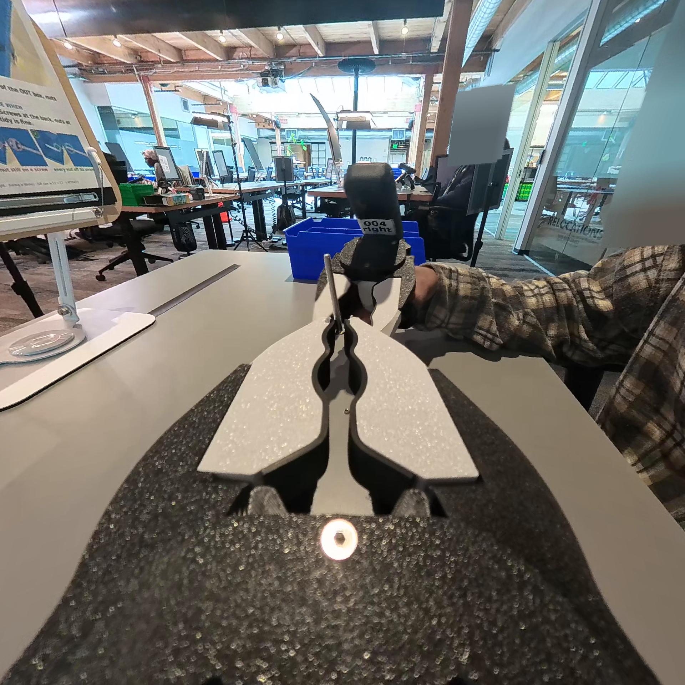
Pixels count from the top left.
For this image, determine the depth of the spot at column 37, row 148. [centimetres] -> approximately 32.9 cm
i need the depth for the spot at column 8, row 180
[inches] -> approximately 11.8 in
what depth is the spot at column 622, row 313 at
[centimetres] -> approximately 35.0 cm
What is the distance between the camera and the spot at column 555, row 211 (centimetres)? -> approximately 345.5 cm
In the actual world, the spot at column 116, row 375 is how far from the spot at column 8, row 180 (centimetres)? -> approximately 22.7 cm
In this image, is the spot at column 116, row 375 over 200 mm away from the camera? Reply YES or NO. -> YES
